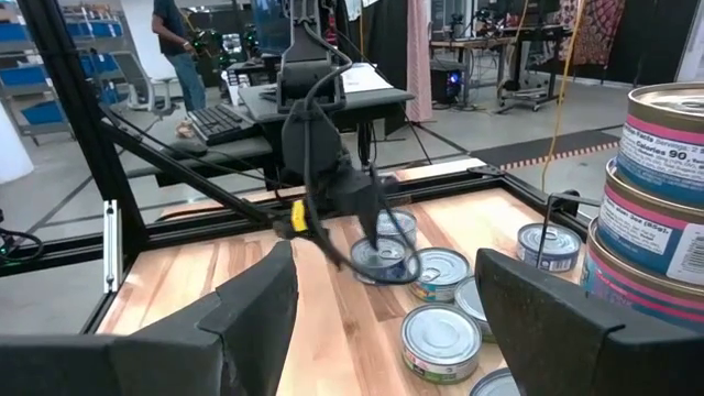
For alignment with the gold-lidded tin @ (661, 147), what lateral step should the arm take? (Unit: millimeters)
134 mm to the right, approximately.

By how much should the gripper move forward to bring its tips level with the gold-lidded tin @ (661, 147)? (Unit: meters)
Estimated 0.070 m.

